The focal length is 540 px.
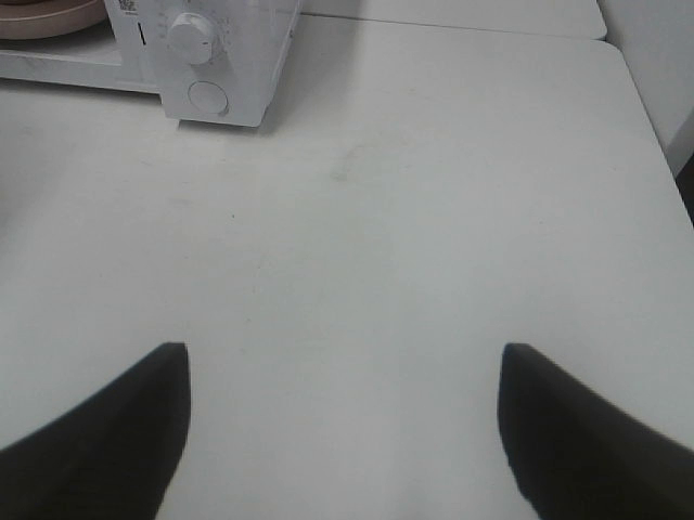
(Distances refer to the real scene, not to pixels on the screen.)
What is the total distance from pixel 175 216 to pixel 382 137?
210 mm

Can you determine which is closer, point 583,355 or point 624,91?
point 583,355

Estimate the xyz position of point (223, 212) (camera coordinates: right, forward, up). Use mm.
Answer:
(-105, 461, 22)

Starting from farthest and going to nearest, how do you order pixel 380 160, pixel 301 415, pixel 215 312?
pixel 380 160 → pixel 215 312 → pixel 301 415

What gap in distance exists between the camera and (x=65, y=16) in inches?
20.12

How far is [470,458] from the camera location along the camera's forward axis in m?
0.335

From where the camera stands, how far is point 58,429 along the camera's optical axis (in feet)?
0.265

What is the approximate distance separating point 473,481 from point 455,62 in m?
0.455

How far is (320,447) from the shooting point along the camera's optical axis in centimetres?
33.7

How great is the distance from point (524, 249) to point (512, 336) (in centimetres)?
8.5

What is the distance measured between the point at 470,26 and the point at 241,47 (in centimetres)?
33.8

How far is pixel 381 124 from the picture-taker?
0.545 m

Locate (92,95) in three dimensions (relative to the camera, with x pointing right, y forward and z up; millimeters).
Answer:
(-259, 557, 145)

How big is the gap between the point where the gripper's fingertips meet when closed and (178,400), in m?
0.036

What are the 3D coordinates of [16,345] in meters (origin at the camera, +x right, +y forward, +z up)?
(-0.228, 0.378, -0.074)

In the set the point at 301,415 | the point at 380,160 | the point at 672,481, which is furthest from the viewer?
the point at 380,160

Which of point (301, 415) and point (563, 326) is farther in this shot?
point (563, 326)

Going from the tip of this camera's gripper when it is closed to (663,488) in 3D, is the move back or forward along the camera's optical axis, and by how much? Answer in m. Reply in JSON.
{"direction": "back", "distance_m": 0.053}

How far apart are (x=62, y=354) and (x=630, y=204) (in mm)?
470

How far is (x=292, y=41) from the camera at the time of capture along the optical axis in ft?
2.085

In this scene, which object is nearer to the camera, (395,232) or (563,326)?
(563,326)

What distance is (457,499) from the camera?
12.59 inches

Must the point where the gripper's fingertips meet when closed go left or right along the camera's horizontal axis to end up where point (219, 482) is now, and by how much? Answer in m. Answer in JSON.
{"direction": "left", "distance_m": 0.076}

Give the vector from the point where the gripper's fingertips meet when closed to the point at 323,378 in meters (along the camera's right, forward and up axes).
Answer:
(-0.016, 0.246, -0.064)

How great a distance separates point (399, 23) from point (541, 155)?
26.9 cm

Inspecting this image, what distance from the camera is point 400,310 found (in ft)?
1.322

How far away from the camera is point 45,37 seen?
53.9 centimetres
